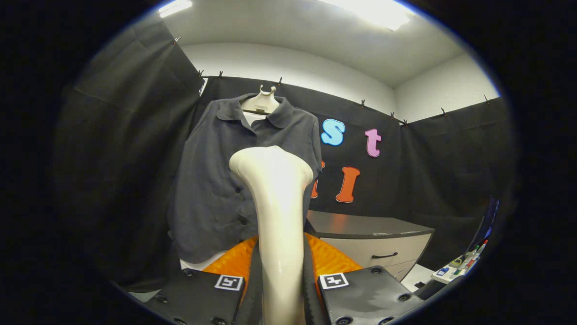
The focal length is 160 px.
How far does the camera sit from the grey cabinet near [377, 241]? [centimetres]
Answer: 38.6 centimetres
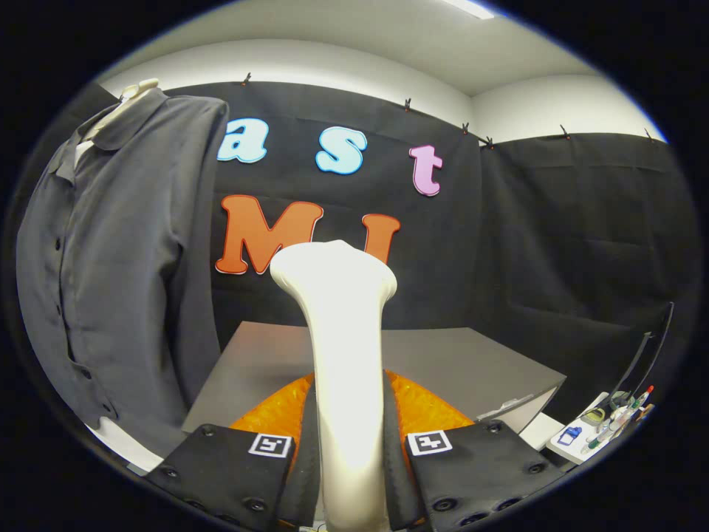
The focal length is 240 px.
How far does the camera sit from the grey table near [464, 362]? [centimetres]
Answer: 38.6 centimetres
